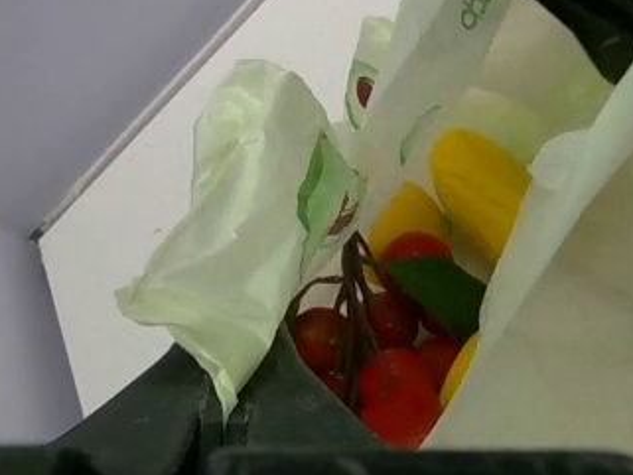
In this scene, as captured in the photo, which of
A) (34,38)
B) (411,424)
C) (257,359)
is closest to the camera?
(257,359)

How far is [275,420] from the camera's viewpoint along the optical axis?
0.278 feet

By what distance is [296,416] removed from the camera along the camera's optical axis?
8.6cm

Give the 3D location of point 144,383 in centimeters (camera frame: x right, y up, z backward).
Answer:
(-2.2, -1.8, -9.7)

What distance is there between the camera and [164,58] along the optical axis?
76.1 centimetres

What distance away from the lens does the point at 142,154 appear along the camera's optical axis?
0.73 m

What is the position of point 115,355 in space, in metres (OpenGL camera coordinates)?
(-0.163, -0.096, -0.617)

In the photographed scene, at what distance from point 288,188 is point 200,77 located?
0.62 m

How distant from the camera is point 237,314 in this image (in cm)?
11.0

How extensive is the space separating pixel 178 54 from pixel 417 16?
47.7 cm

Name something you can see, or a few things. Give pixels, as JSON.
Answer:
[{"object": "dark stem", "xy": [369, 312]}]

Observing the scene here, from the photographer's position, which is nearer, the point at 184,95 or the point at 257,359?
the point at 257,359

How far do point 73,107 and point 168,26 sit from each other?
12.4 cm

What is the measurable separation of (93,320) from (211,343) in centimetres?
57.9

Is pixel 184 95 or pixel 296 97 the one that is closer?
pixel 296 97

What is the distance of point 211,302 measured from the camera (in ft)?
0.36

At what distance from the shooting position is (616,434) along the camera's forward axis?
1.153ft

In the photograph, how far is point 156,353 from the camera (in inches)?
23.19
